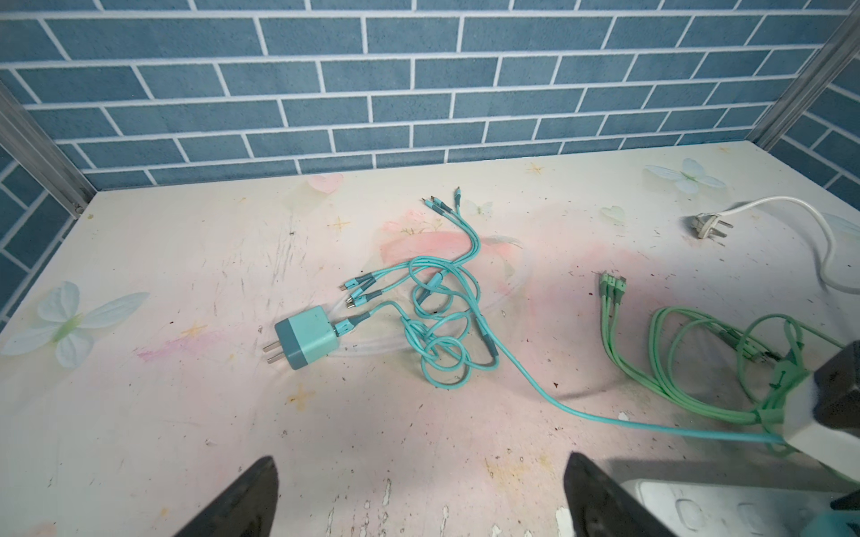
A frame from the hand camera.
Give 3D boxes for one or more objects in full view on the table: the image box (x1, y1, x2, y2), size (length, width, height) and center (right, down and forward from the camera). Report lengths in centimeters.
teal charger adapter: [263, 306, 370, 370]; [9.5, 3.6, 3.1]; [-10.3, 5.9, 28.1] cm

